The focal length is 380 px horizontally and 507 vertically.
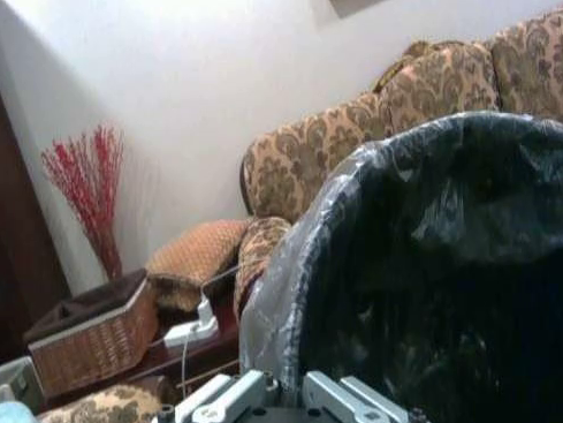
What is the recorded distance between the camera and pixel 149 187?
2.060m

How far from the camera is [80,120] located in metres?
1.990

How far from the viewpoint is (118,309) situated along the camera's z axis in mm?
1367

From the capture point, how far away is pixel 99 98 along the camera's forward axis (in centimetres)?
199.0

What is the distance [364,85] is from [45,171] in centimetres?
178.4

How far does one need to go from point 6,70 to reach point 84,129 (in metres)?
0.452

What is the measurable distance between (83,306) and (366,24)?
5.808 feet

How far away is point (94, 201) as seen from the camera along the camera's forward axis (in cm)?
189.0

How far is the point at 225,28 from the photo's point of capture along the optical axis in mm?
2019

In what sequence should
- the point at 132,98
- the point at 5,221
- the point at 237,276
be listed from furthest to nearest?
1. the point at 132,98
2. the point at 5,221
3. the point at 237,276

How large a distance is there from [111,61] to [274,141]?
37.23 inches

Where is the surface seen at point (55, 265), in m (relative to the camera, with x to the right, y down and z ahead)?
(-1.262, 0.226, 2.008)

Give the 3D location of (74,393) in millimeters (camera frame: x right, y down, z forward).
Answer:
(-801, 526, 1369)

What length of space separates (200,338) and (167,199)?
852mm

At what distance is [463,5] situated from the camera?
83.95 inches

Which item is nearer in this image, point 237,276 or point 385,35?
point 237,276

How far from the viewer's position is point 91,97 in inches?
78.15

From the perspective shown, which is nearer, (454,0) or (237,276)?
(237,276)

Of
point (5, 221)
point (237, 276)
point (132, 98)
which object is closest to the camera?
point (237, 276)

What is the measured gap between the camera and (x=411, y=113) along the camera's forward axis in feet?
6.140

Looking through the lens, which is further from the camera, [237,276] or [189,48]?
[189,48]

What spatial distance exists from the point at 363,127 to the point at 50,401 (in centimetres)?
163.5

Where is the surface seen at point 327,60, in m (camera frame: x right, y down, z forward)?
(0.244, -0.609, 2.089)
